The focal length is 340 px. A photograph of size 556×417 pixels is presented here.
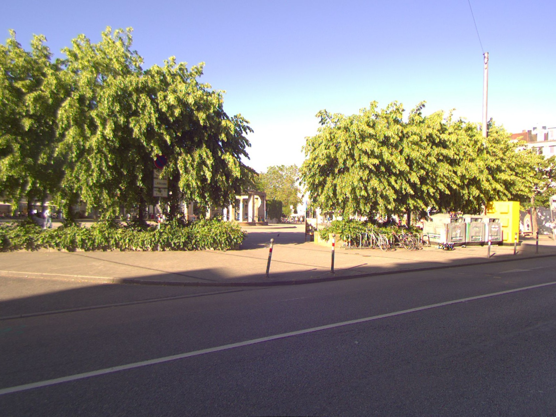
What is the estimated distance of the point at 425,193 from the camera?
17.8 m

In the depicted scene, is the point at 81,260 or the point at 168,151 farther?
the point at 168,151

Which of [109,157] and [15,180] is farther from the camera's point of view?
[15,180]

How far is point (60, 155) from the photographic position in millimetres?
12535

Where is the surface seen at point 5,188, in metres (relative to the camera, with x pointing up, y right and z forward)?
(0.68, -9.65, 12.37)

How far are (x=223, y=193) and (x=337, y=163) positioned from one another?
5.50 m

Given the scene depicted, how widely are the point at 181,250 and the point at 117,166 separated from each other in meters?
3.81

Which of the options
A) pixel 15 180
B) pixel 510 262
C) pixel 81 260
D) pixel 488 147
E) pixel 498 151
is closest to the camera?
pixel 81 260

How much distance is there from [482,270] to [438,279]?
2.64 metres

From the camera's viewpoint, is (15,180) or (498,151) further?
(498,151)

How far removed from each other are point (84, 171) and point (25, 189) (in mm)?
3322

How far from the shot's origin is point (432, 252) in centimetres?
1411

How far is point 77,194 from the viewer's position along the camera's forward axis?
1286 centimetres

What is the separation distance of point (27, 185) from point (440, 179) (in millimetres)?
18184

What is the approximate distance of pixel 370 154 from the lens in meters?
15.8

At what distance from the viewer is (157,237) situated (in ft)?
43.7

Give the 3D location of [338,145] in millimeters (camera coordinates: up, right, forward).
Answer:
(2901, 2896, 16367)

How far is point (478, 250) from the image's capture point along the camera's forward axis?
49.1 feet

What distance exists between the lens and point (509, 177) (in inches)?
793

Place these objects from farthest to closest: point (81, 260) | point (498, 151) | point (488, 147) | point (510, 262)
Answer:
1. point (498, 151)
2. point (488, 147)
3. point (510, 262)
4. point (81, 260)

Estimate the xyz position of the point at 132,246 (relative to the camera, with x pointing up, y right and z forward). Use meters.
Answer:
(-1.44, -5.66, 13.47)

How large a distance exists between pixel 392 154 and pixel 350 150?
6.84 feet

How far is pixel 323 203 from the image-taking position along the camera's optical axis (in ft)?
54.1
